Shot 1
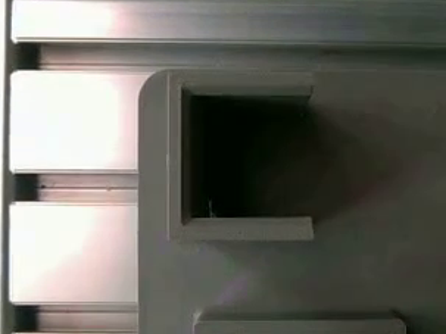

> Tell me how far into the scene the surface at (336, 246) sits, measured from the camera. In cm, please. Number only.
16.7
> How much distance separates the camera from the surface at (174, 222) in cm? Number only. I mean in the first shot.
13.3
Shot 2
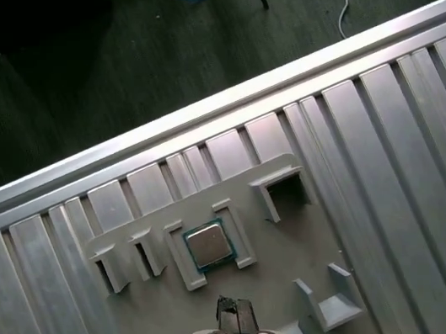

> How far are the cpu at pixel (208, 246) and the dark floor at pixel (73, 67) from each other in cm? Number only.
109.8
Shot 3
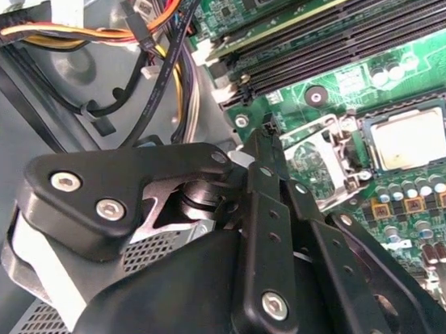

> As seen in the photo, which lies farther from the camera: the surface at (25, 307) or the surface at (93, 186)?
surface at (25, 307)
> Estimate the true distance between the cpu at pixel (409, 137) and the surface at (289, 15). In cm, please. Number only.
9.1
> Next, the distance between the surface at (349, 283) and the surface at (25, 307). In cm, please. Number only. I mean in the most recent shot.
16.7
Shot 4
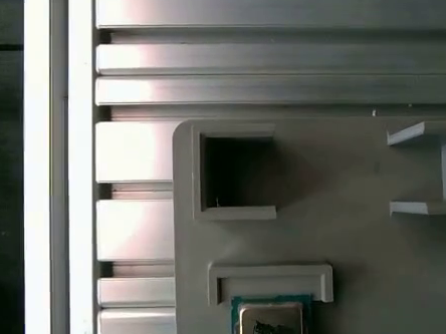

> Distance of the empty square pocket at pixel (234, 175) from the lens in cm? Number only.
19.5
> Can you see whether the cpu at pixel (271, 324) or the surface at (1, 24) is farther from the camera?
surface at (1, 24)
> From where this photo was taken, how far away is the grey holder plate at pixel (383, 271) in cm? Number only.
19.0
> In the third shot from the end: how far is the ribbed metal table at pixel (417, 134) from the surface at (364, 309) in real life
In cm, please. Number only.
17.1
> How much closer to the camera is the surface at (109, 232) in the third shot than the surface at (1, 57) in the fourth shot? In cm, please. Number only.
104.7
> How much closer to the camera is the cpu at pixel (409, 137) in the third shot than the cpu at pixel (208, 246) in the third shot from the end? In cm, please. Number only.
12.4
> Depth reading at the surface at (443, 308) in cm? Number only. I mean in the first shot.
16.5
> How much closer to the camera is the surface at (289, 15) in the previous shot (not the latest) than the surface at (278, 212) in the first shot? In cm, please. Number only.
4.6
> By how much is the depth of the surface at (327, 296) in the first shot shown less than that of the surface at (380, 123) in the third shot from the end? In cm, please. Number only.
15.1
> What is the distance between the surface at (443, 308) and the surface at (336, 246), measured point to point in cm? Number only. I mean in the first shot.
3.7
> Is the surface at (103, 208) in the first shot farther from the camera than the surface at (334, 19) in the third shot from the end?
No.
